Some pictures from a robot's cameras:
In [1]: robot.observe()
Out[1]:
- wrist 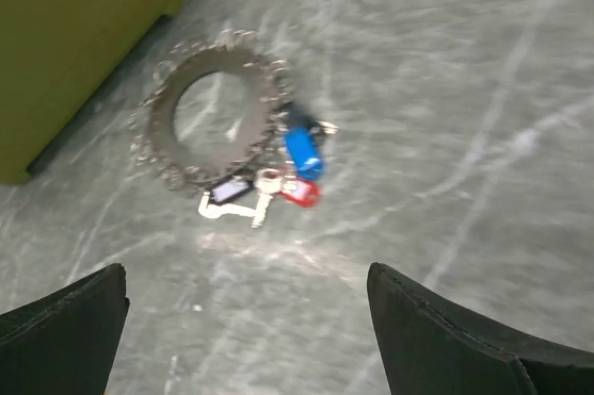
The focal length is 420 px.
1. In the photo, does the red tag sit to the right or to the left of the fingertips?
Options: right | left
right
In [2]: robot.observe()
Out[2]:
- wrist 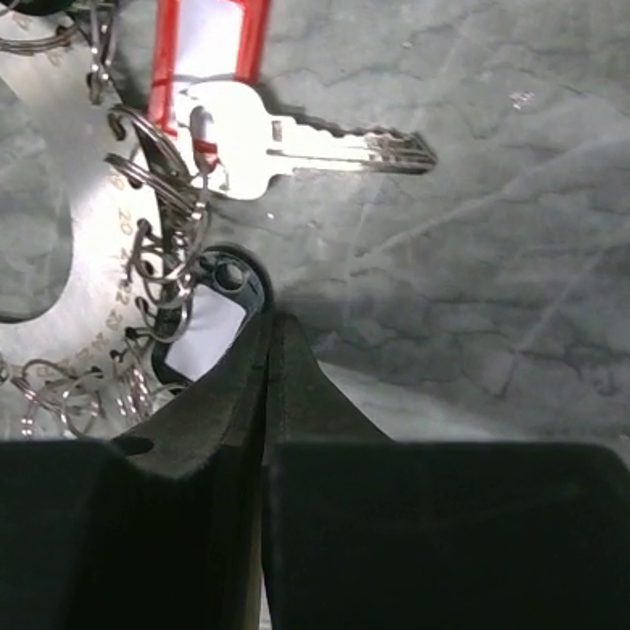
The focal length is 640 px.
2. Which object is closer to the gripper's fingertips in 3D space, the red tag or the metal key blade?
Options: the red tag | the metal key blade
the metal key blade
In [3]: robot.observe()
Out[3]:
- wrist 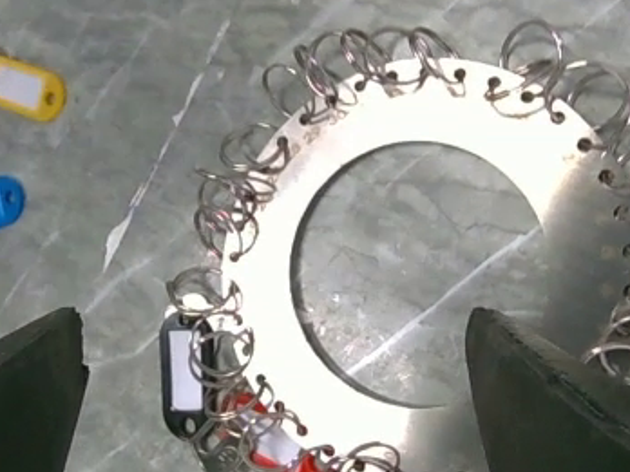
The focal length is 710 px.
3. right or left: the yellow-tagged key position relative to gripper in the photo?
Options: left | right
left
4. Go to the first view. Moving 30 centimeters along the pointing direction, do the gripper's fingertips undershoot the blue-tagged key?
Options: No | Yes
No
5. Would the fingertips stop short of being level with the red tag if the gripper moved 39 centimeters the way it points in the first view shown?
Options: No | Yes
No
